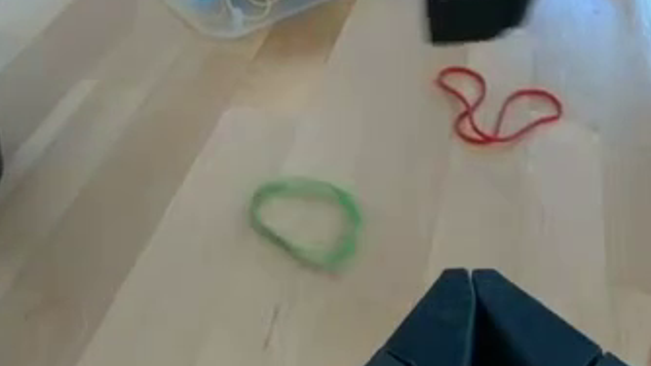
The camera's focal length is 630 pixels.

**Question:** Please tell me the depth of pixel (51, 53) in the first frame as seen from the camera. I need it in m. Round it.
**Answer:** approx. 0.42 m

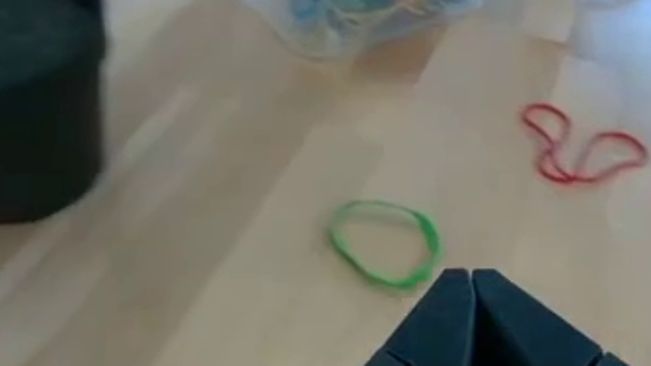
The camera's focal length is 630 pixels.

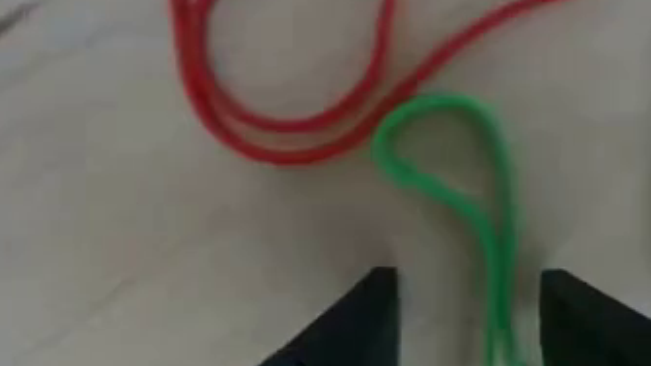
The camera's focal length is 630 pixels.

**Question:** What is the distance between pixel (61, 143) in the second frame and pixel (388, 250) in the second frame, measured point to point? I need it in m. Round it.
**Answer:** approx. 0.17 m

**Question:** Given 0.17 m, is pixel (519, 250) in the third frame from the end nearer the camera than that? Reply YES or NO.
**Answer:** NO

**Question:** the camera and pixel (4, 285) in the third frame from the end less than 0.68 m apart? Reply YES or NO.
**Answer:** YES

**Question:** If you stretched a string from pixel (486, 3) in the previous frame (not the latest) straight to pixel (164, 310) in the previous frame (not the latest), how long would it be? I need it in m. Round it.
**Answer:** approx. 0.37 m

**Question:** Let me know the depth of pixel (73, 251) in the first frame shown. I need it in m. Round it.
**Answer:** approx. 0.32 m

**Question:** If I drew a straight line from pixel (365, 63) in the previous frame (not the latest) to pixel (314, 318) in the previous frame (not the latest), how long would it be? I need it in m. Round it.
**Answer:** approx. 0.21 m

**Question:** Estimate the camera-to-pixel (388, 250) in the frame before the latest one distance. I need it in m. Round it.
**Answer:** approx. 0.34 m

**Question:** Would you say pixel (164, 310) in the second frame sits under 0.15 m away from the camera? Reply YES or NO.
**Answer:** NO

